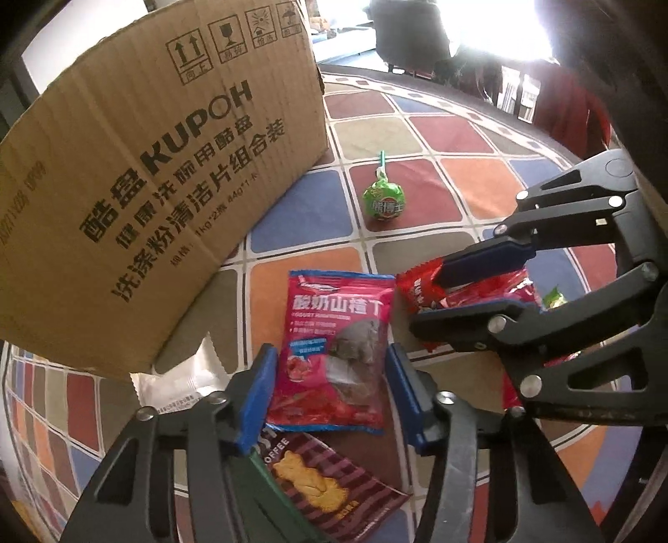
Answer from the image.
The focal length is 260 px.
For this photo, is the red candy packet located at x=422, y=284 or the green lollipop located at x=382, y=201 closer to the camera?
the red candy packet
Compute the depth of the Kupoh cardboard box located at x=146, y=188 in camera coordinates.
about 84 millimeters
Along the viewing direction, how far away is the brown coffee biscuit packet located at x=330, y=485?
about 92 millimeters
